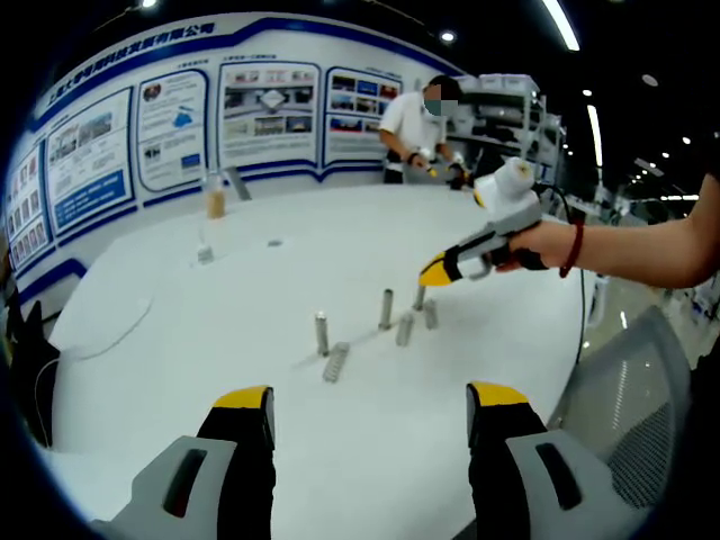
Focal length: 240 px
**In this image, which is closer: pixel 305,426 or pixel 305,192?**
Pixel 305,426.

**Which one is closer to the lens, pixel 197,312 or pixel 421,266, in this image?**
Pixel 197,312.

**between pixel 401,145 and pixel 332,287 which is further from camera**
Pixel 401,145.

